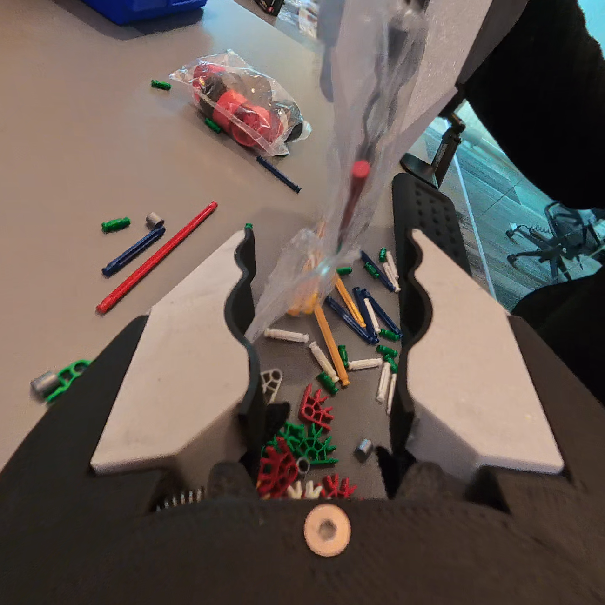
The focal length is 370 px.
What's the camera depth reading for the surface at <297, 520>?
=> Close to 0.053 meters.
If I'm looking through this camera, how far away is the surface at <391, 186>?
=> Maybe 0.485 meters.
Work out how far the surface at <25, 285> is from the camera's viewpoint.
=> 0.222 meters.
